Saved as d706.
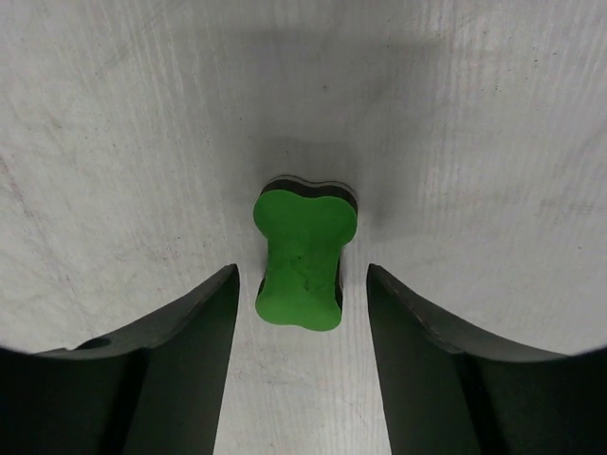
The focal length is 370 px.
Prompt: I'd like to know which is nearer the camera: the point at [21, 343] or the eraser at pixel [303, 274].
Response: the eraser at pixel [303, 274]

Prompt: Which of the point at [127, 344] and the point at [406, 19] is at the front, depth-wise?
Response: the point at [127, 344]

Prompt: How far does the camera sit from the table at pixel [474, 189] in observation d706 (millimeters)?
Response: 149 millimeters

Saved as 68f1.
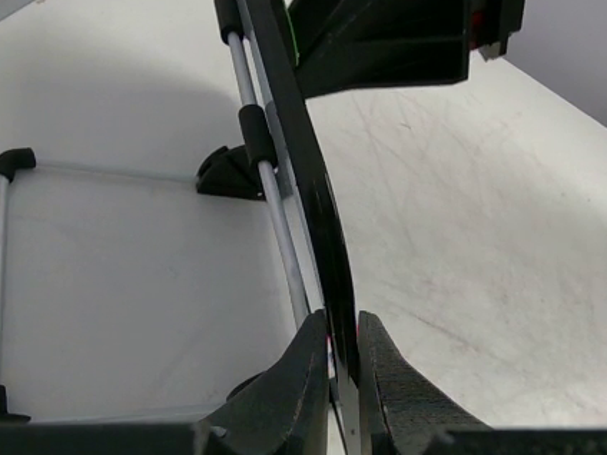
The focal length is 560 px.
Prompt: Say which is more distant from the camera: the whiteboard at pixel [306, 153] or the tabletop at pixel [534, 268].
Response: the tabletop

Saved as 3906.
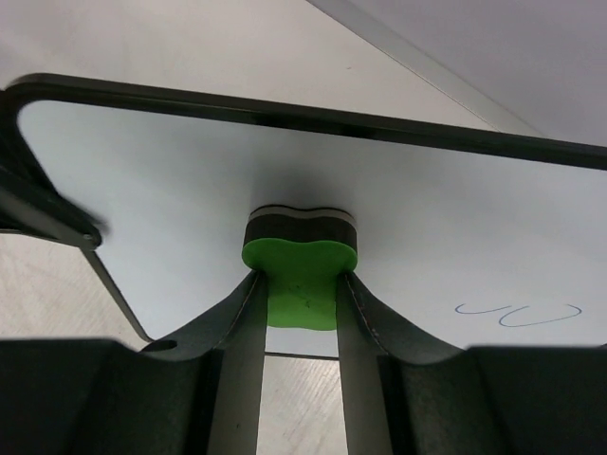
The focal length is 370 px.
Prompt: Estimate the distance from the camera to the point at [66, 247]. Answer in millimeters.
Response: 281 millimeters

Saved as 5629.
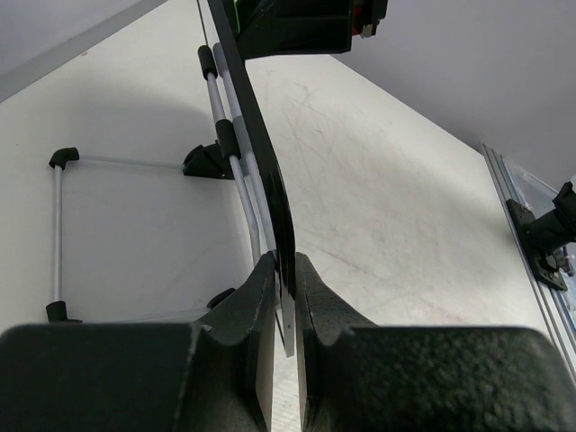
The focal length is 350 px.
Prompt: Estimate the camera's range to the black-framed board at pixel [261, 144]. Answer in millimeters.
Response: 125 millimeters

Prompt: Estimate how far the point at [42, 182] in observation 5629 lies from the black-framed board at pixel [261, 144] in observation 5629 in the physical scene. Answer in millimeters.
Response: 238 millimeters

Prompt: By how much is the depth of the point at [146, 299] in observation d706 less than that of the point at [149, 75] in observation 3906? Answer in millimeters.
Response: 91 millimeters

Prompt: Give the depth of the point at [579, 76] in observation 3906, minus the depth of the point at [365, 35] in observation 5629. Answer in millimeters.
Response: 37 millimeters

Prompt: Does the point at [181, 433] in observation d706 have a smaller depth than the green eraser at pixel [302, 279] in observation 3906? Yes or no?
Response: yes

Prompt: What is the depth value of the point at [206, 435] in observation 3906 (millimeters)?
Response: 63 millimeters

